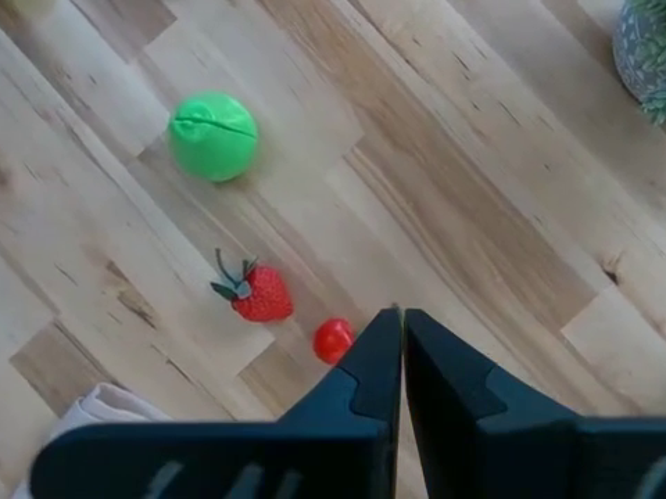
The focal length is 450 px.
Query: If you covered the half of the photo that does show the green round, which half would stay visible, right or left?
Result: Right
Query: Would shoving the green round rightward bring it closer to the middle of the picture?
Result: Yes
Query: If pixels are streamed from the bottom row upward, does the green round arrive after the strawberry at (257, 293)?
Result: Yes
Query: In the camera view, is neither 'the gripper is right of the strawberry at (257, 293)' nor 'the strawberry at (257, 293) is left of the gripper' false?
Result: Yes
